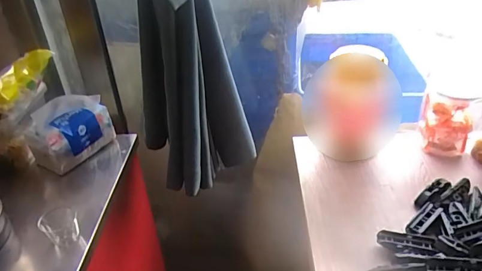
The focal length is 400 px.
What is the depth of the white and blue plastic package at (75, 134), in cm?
81.5
